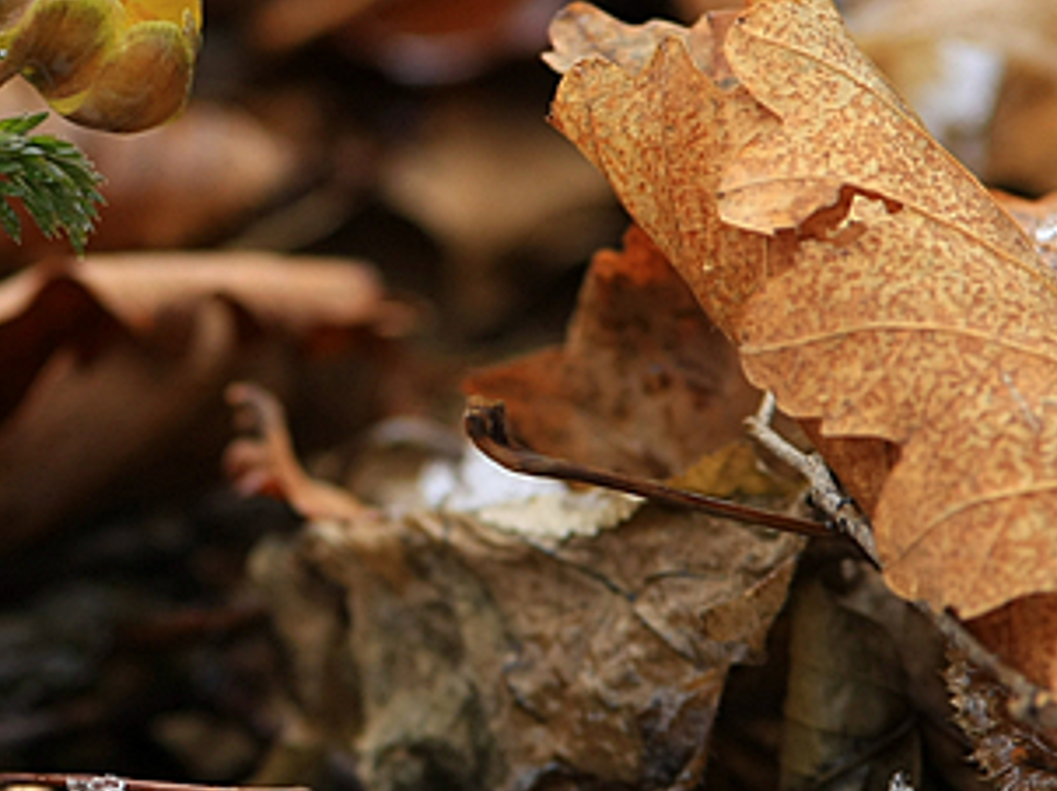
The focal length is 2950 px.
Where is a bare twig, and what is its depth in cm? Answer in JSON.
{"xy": [575, 474], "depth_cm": 21.9}
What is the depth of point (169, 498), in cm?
29.1
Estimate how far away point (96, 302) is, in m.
0.269
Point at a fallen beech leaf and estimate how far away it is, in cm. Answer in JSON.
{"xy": [1006, 463], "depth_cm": 19.5}
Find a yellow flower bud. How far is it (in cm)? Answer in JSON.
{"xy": [92, 5], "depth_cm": 20.1}
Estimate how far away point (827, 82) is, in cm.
21.1
